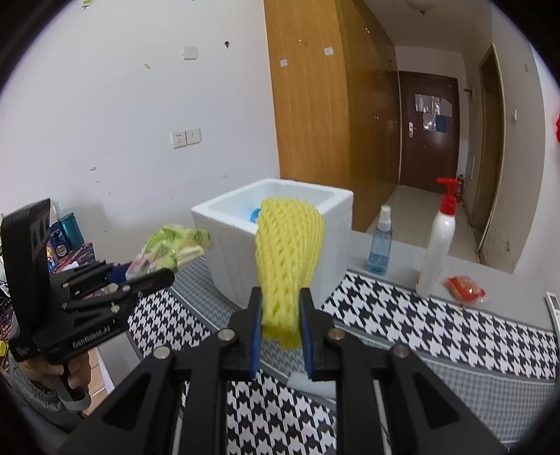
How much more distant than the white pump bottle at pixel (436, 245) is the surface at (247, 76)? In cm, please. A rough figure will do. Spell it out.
Eighty-seven centimetres

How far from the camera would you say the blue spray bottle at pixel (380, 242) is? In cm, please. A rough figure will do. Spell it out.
Thirty-five centimetres

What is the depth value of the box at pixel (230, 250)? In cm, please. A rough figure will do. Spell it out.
Twenty-six centimetres

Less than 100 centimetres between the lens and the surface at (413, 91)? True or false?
False

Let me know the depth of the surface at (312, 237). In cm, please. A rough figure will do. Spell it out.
Fifteen centimetres

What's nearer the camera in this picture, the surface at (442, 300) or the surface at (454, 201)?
The surface at (454, 201)

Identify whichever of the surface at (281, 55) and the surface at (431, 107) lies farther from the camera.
The surface at (431, 107)

